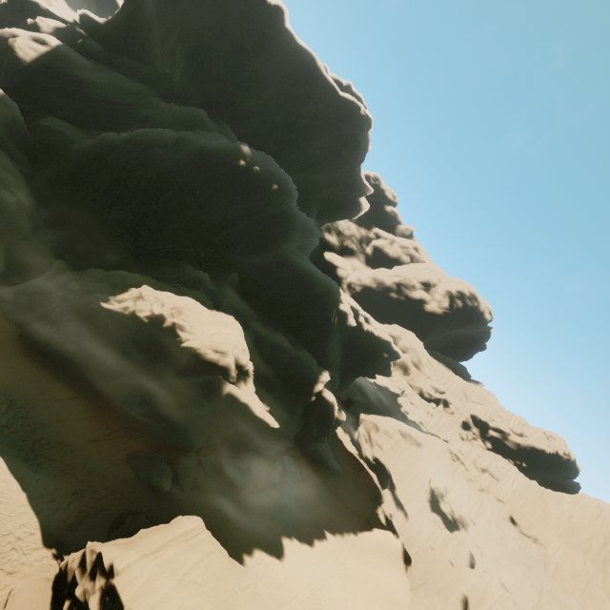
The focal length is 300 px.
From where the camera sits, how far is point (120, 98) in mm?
39219

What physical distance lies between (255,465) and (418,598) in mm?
18880

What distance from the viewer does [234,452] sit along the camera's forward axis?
29672mm

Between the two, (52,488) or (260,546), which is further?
(260,546)

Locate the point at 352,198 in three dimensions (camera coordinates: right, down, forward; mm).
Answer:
(10470, -23585, 67688)

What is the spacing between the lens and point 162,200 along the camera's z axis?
29.8 meters

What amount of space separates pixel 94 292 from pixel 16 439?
380 inches

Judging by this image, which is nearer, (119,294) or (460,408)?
(119,294)

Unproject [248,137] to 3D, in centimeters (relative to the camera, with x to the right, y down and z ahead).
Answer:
(-861, -2540, 4631)

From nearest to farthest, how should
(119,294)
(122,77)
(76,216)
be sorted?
(119,294), (76,216), (122,77)

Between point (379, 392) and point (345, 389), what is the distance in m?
18.2

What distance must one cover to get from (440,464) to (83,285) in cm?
5162

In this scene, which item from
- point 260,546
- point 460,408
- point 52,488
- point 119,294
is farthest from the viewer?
point 460,408

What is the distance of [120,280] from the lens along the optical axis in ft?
77.6

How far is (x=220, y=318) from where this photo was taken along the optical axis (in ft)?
80.1

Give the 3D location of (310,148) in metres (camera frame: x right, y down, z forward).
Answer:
(0.87, -25.91, 50.41)

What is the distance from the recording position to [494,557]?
30594mm

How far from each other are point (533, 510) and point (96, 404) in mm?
50170

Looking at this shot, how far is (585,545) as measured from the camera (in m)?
33.7

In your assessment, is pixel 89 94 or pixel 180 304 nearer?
pixel 180 304

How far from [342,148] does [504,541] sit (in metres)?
57.9

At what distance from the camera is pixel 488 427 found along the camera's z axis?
60500mm

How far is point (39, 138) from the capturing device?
31.4 meters
